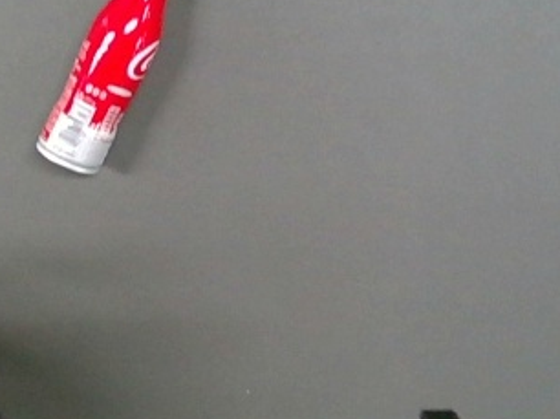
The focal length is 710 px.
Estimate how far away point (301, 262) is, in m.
0.59
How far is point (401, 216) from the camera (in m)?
0.58
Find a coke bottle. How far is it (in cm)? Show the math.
Pixel: (119, 48)
Endpoints: (87, 38), (148, 67)
Apparent size = √((148 − 87)² + (67 − 38)²) = 68 px
Real size ≈ 4.9 cm
Distance = focal length × real size / apparent size = 710 × 4.9 / 68 = 51.2 cm
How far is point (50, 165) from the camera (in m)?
0.58
